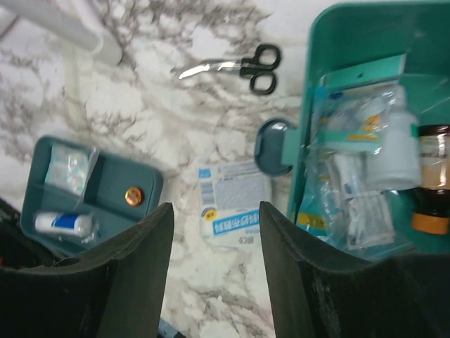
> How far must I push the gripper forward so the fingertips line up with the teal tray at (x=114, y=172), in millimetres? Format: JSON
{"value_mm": 174}
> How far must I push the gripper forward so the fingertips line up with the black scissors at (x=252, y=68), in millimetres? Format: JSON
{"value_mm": 235}
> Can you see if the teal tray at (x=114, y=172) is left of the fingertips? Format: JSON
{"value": true}
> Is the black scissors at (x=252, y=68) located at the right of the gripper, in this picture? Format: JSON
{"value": true}
